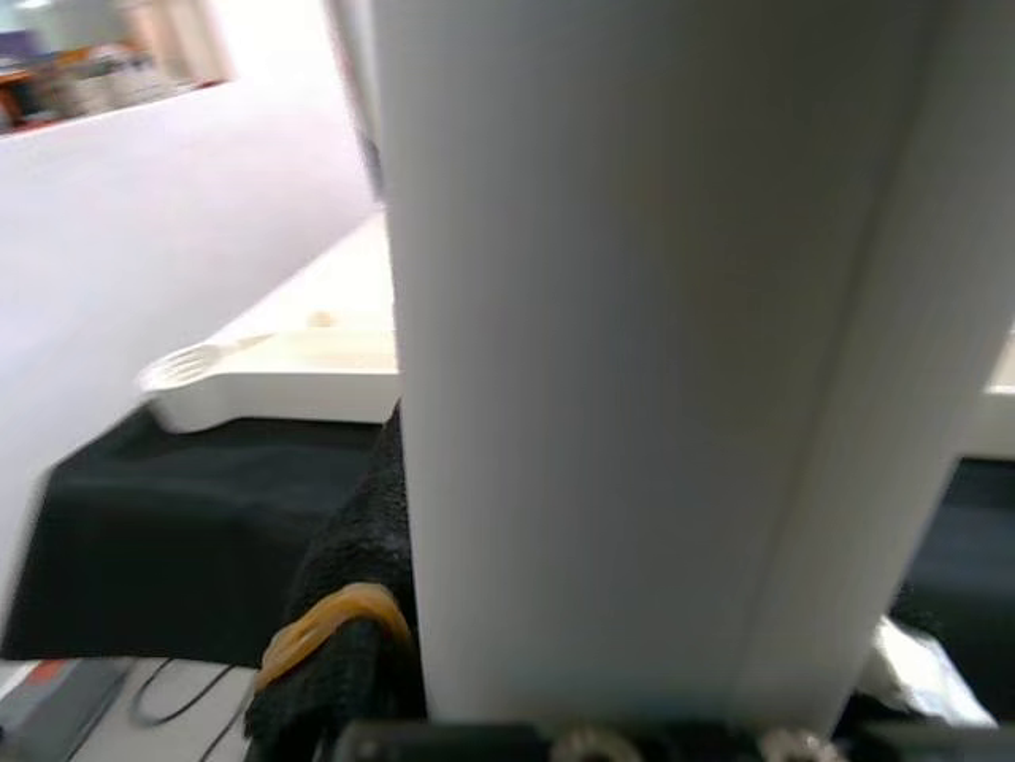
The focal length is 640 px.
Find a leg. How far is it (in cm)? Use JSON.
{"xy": [666, 351], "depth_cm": 4.8}
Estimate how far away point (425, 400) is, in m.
0.059
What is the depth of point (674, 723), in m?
0.067
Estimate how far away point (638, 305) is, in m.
0.047
